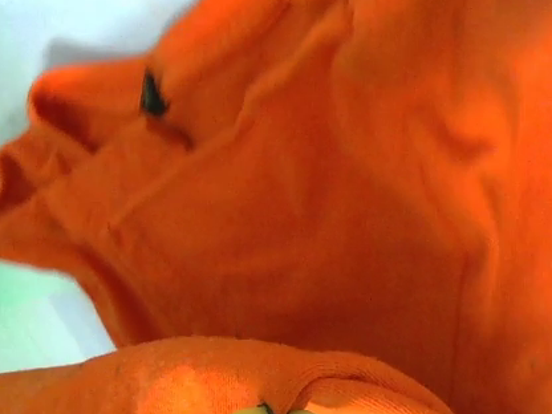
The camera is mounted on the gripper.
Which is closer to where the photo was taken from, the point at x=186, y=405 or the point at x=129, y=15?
the point at x=186, y=405

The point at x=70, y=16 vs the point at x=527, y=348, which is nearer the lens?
the point at x=527, y=348

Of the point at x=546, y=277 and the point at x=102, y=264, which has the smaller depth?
the point at x=546, y=277

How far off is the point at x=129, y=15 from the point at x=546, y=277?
168 millimeters

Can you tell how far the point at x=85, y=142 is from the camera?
239 millimeters

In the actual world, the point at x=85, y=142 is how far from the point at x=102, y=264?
66 millimeters

